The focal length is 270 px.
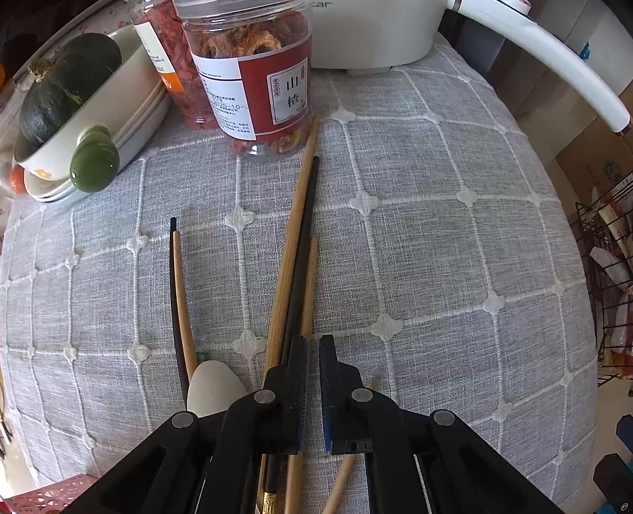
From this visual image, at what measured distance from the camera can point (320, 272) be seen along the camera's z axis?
0.464ft

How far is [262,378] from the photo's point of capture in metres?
0.124

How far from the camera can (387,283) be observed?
0.140m

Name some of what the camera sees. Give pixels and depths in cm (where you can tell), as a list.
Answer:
- dark green squash (68, 84)
- white appliance (373, 23)
- white spoon (215, 393): 11.1 cm
- grey checked tablecloth (429, 243): 14.6 cm

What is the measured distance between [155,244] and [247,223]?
63 mm

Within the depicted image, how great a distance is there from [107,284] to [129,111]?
0.117 metres

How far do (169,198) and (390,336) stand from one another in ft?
0.524

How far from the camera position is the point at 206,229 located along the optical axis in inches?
5.83

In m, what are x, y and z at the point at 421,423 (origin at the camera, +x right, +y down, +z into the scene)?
(0.032, 0.050, 0.064)

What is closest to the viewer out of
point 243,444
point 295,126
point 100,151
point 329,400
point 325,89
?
point 243,444

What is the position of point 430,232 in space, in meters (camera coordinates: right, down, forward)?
(0.068, -0.015, 0.148)

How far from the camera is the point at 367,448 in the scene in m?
0.060

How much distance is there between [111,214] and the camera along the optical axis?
5.91 inches

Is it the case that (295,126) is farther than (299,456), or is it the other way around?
(295,126)

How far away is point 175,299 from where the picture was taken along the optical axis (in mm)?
134

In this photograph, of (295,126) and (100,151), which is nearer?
(100,151)

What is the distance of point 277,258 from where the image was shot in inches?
5.66

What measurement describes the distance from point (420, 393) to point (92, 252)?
0.234 meters
